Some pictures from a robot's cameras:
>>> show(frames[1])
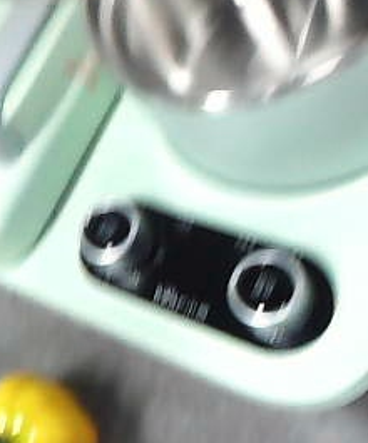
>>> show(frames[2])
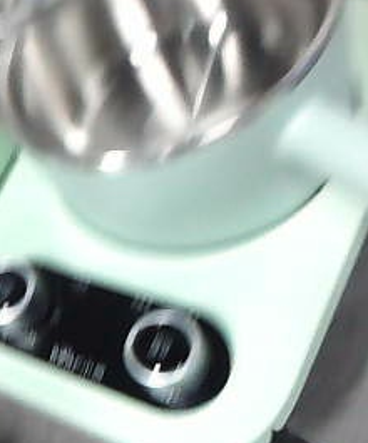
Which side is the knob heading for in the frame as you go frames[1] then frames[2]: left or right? Left
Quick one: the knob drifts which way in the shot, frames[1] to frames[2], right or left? Left
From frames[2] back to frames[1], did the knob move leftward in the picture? No
